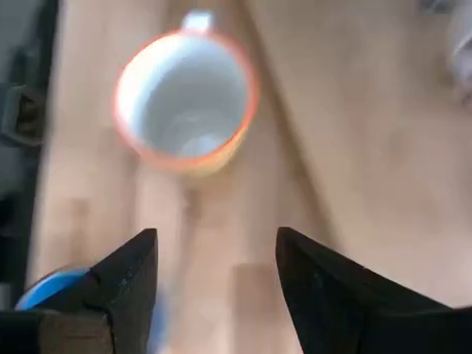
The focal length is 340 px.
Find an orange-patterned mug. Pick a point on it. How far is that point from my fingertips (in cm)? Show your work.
Where the fingertips would meet: at (220, 243), depth ≈ 10.9 cm
Orange-patterned mug: at (177, 81), depth ≈ 22.0 cm
Forward = object depth − fingertip depth = 22.0 − 10.9 = 11.1 cm
Right of the fingertips ≈ -1.8 cm
Down from the fingertips ≈ -8.7 cm
Straight-line distance = √(forward² + right² + down²) = √(11.1² + (-1.8)² + (-8.7)²) = 14.2 cm
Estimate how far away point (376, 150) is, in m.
0.241
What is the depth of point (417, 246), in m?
0.229
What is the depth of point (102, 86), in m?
0.323
